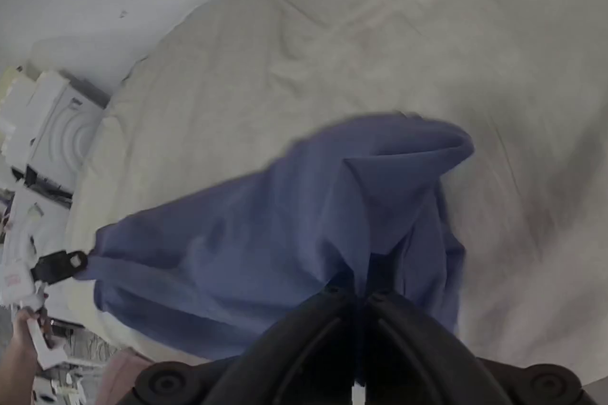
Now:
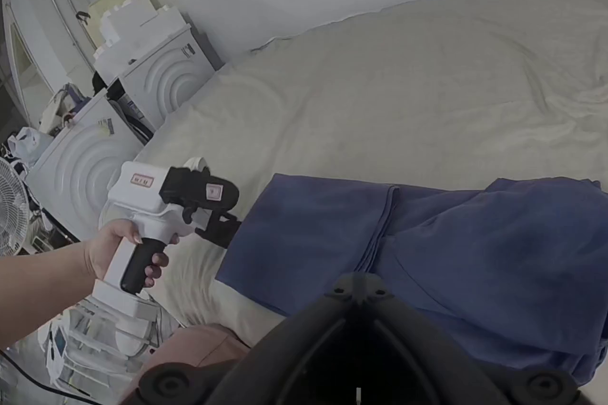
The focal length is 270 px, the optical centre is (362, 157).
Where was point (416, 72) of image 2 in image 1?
[196, 75]
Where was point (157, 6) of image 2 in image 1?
[36, 77]
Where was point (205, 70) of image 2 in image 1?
[95, 115]
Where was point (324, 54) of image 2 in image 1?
[157, 73]
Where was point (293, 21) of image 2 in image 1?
[149, 37]
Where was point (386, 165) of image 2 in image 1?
[161, 191]
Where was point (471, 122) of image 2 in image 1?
[211, 124]
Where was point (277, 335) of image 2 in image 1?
on the gripper
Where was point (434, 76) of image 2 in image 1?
[205, 75]
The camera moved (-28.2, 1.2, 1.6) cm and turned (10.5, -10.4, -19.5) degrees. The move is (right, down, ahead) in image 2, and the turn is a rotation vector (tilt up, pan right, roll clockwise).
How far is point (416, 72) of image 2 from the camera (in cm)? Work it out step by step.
In image 1: (196, 75)
Lens distortion: too large to triangulate
Depth by eye ~ 50.3 cm
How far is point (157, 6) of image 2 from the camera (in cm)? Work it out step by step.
In image 1: (36, 77)
Lens distortion: too large to triangulate
Depth by eye ~ 131.0 cm
